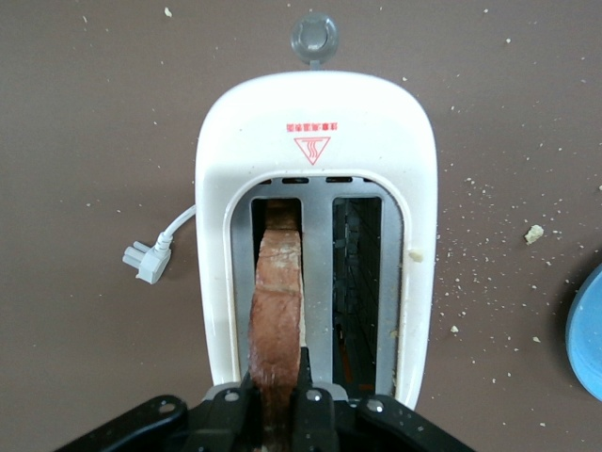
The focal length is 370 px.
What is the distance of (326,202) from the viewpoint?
187 millimetres

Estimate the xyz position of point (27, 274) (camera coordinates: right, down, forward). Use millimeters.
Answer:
(-278, 45, 363)

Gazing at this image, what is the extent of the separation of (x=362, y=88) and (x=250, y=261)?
0.102 meters

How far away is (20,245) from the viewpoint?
14.01 inches

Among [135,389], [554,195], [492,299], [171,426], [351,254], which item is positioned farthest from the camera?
[135,389]

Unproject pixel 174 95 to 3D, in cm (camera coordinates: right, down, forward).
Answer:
(-11.5, -11.9, 32.2)

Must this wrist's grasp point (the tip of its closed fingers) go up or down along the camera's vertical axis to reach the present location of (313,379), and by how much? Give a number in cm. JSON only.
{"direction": "down", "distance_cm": 2.4}

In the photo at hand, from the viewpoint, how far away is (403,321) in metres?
0.196

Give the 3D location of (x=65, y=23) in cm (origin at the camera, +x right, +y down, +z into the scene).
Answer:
(-20.4, -17.6, 30.8)

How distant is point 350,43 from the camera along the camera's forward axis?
1.028 ft

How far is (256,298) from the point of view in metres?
0.138

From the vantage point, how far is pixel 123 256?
35.8 centimetres

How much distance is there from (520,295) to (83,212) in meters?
0.442

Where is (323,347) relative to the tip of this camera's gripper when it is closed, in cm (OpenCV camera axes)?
(2.1, 0.4, 4.2)

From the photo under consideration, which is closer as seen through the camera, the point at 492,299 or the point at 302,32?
the point at 302,32

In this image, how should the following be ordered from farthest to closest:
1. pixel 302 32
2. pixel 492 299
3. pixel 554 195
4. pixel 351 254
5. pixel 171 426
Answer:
1. pixel 492 299
2. pixel 554 195
3. pixel 351 254
4. pixel 302 32
5. pixel 171 426

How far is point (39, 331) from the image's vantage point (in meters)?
0.378

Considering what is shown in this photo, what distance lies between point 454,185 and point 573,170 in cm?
11.2

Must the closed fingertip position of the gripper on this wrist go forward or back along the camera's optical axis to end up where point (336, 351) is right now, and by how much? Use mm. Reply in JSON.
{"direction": "forward", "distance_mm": 49}

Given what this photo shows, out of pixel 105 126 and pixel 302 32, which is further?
pixel 105 126

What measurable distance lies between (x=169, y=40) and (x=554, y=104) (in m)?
0.345

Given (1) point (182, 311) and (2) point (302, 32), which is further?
(1) point (182, 311)

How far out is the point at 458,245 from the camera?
0.356 meters

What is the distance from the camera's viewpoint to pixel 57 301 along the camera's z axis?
1.215ft

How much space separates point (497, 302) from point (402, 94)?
282 mm

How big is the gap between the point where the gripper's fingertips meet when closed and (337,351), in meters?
0.058

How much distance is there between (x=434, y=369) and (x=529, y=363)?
0.102 meters
